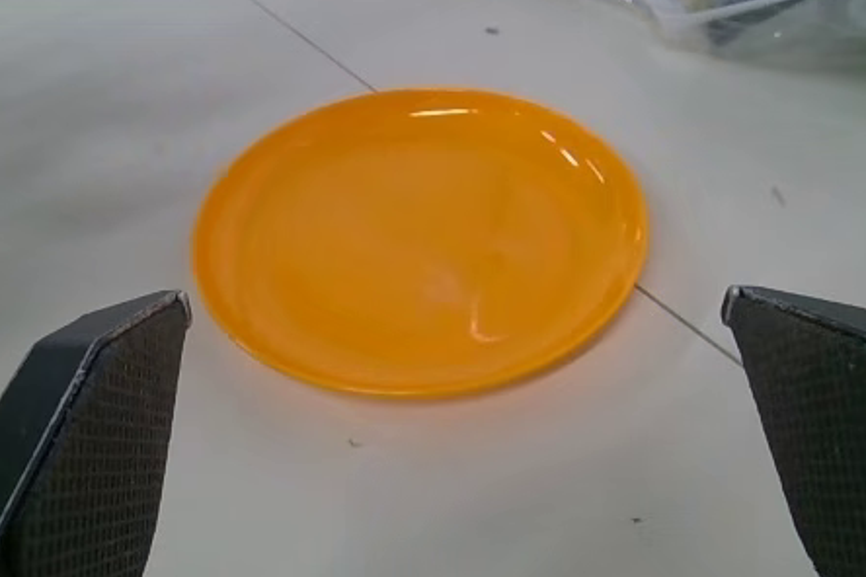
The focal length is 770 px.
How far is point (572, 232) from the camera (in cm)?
34.2
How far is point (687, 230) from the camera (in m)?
0.345
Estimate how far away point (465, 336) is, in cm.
30.5
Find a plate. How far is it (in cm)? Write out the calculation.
Position in the image: (412, 242)
Opposite edges: (194, 243), (646, 243)
Apparent span = 646 - 194 = 452 px
Actual span: about 19.9 cm
Distance = focal length * actual span / apparent span = 770 * 19.9 / 452 = 33.9 cm
